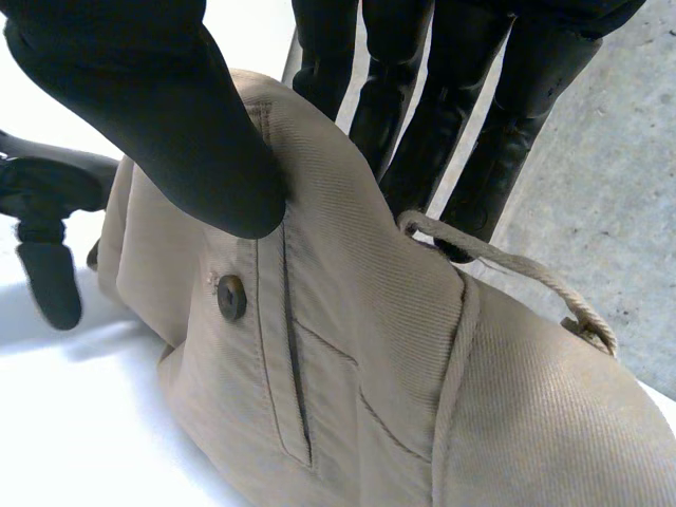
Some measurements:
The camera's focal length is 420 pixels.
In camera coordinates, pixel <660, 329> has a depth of 56.9 cm.
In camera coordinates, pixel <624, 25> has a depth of 55.3 cm.
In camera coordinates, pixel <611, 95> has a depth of 57.0 cm.
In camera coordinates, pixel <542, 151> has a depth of 63.1 cm.
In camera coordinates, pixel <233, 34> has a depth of 79.6 cm.
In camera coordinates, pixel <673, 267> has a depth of 55.2 cm.
